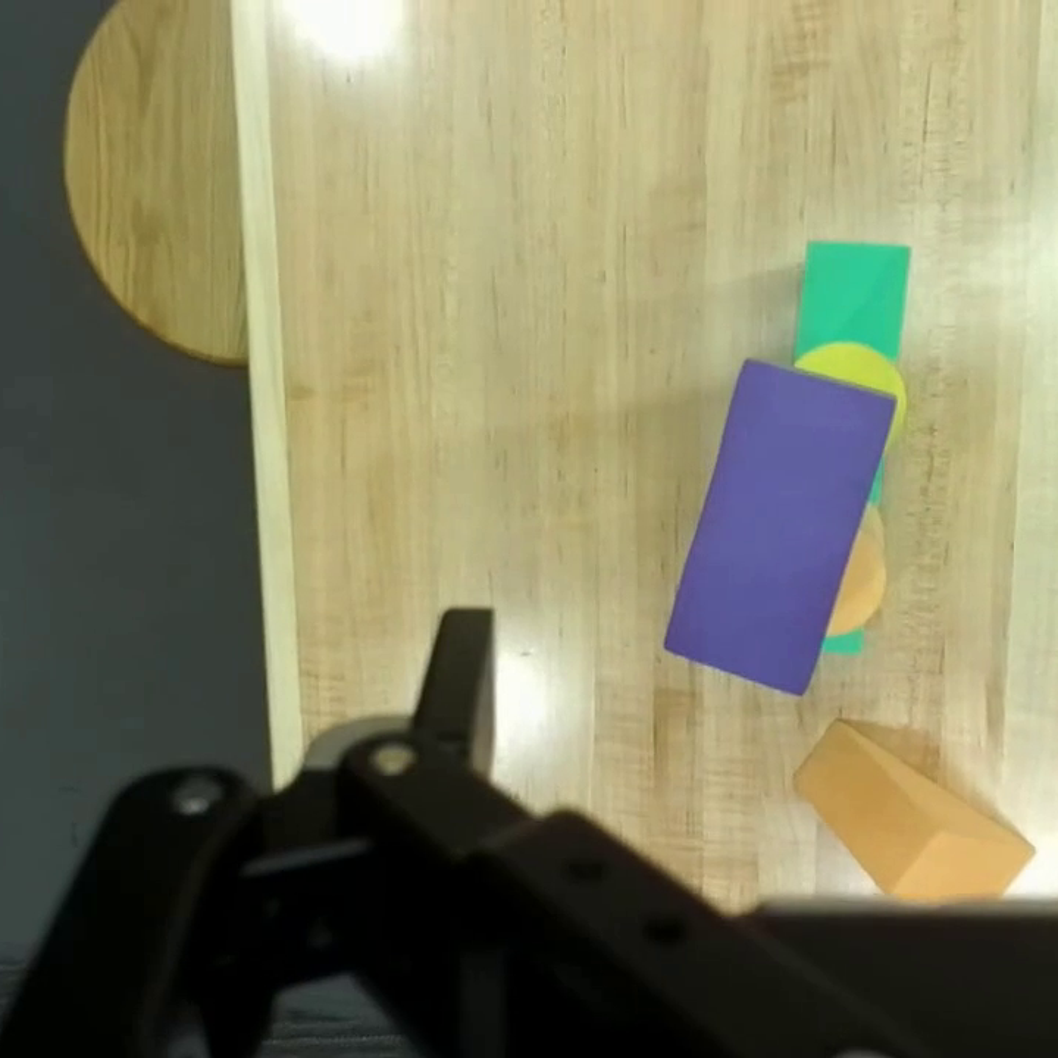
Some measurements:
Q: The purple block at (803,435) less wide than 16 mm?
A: no
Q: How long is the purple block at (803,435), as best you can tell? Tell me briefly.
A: Roughly 70 mm at its longest.
